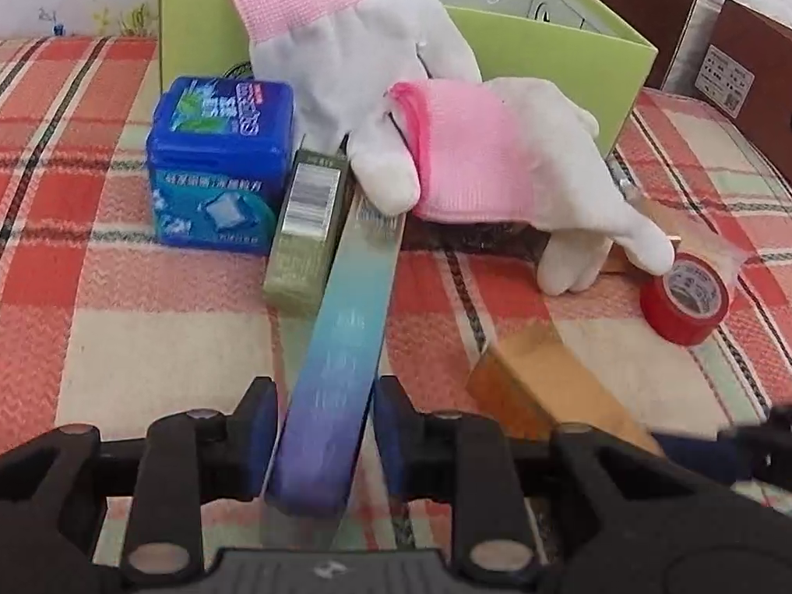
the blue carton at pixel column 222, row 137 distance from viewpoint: 20.7 centimeters
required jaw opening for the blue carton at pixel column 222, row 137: 5.3 centimeters
